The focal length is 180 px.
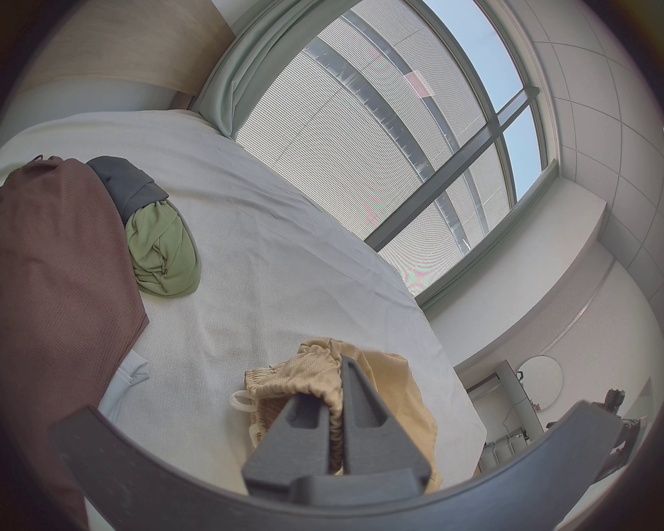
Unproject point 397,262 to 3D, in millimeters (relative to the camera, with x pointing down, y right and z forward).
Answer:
(-32, 622, 1639)

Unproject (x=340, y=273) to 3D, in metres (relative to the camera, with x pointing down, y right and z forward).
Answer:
(0.027, 0.028, 0.589)

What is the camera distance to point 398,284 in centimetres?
120.3

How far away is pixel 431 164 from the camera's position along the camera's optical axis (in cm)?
121.3

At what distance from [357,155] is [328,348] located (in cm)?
128.6

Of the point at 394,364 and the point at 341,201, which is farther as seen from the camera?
the point at 341,201

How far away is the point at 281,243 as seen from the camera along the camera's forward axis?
44.9 cm

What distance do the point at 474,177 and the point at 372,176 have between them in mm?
982

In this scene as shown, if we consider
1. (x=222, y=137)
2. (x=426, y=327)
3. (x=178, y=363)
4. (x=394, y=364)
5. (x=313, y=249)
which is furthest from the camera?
(x=426, y=327)

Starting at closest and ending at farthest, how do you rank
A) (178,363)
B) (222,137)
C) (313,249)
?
(178,363), (313,249), (222,137)

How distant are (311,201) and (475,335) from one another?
1.96 m

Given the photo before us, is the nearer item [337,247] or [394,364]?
[394,364]

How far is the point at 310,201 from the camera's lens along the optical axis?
102.3 cm

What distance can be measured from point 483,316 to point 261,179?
7.185 feet

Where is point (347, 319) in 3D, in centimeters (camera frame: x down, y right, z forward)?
(13.1, 3.9, 42.9)

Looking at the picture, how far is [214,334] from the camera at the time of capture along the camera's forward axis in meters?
0.19

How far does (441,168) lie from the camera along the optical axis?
1.23 metres

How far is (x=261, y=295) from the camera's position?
0.29 m

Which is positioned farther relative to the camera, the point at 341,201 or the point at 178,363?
the point at 341,201

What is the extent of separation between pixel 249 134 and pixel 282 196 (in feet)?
1.86

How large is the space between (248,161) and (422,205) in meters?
1.24

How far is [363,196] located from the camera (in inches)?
51.12

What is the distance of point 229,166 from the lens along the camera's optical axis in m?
0.53
